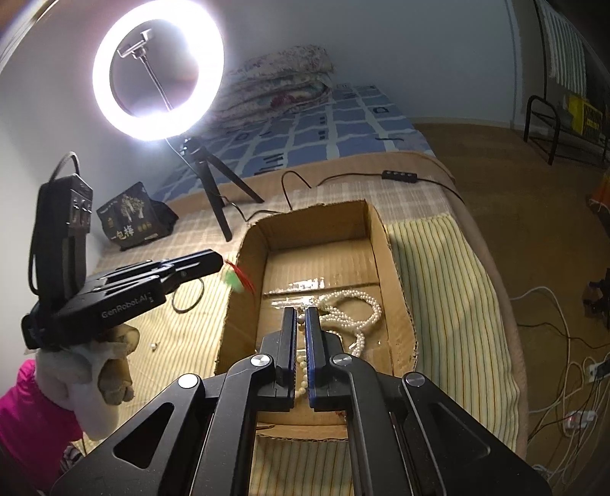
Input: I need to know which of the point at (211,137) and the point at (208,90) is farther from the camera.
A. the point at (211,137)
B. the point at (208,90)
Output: A
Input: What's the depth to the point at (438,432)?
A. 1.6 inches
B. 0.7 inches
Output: A
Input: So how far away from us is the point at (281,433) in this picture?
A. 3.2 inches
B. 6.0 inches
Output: B
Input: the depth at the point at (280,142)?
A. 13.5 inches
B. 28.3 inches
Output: B
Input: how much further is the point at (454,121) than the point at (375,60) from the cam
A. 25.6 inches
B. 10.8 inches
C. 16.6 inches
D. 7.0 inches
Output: D
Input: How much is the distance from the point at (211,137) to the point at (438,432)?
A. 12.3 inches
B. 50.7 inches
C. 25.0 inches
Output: B
